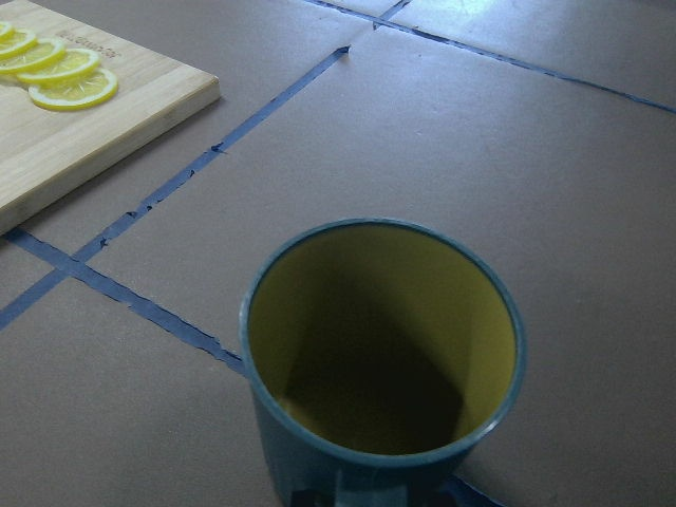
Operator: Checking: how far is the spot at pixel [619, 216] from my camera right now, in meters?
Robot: 0.325 m.
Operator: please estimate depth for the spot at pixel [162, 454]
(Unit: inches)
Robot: 8.1 in.
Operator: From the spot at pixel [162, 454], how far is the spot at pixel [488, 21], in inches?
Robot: 20.4 in.
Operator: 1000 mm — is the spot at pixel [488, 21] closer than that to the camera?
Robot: Yes.
